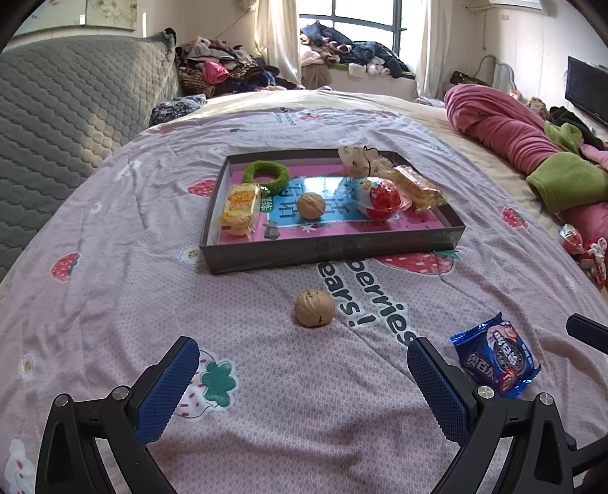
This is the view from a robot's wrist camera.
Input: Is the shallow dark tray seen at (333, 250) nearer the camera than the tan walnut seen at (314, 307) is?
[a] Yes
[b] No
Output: b
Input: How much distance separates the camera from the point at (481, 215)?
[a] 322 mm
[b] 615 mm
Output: a
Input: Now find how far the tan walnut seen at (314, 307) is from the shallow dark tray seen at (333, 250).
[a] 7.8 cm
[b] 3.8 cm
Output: a
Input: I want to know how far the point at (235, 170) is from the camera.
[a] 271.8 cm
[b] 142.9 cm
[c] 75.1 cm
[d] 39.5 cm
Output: d
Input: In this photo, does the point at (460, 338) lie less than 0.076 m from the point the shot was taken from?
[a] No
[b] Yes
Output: a
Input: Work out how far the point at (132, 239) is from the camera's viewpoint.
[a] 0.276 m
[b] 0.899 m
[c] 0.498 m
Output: a
